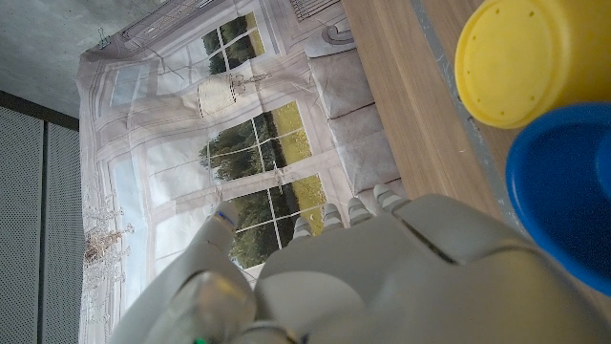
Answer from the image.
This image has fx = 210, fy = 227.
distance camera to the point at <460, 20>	194 millimetres.
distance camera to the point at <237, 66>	634 millimetres.
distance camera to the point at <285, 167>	514 millimetres.
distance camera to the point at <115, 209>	560 millimetres.
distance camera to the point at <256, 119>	560 millimetres.
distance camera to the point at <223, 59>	653 millimetres.
